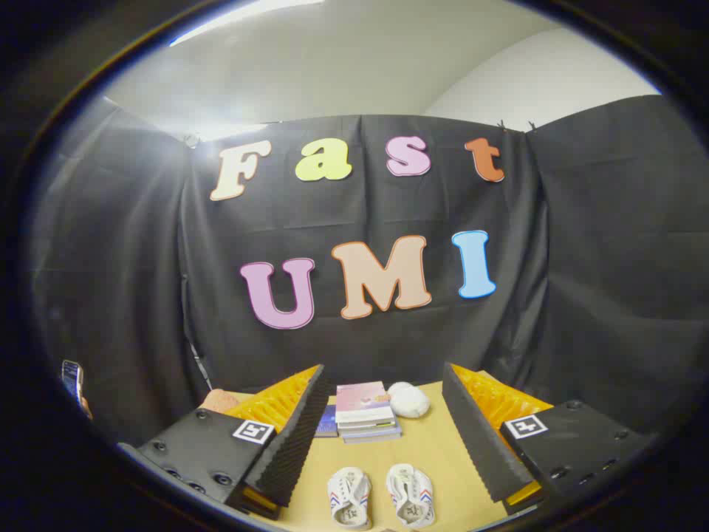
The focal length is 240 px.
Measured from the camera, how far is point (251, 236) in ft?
3.07

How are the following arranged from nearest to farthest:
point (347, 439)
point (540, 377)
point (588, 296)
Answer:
point (347, 439)
point (588, 296)
point (540, 377)

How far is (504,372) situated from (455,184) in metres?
1.03

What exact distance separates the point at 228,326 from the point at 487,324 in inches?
43.70

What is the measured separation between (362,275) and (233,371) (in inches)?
29.87

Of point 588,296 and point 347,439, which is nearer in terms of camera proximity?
point 347,439

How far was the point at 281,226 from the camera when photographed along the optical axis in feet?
3.08

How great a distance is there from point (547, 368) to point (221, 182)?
1.84 m

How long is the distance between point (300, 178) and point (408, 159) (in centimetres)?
47.4

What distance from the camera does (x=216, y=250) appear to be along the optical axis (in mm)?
929

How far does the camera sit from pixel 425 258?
3.070 ft

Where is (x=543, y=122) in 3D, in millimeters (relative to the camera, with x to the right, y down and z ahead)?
(959, -927, 767)

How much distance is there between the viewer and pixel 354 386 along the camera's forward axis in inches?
28.21

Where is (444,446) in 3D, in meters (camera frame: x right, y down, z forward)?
(0.205, 0.528, 0.416)

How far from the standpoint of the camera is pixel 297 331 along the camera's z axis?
35.90 inches

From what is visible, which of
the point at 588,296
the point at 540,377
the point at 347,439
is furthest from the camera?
the point at 540,377

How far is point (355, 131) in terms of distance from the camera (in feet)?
3.22

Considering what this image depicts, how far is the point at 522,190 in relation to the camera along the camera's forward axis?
930mm

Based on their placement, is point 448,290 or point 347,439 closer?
point 347,439

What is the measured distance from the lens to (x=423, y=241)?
0.94 metres

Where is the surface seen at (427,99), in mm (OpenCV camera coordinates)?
(713, -2157, 1995)

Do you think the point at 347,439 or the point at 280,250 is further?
the point at 280,250

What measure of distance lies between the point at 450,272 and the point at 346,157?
721mm
